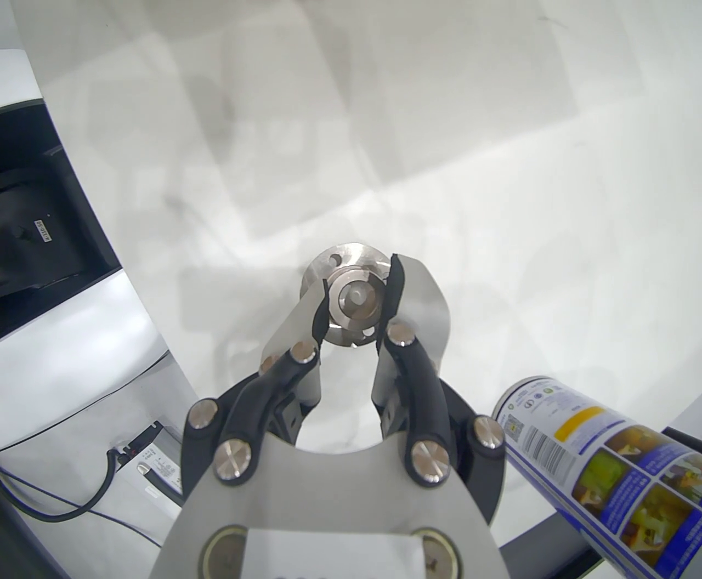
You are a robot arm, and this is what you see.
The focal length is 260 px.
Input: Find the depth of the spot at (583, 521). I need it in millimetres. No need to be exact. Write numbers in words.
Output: one hundred six millimetres
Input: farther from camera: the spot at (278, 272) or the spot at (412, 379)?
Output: the spot at (278, 272)
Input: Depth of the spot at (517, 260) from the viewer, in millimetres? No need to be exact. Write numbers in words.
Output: one hundred sixty-six millimetres
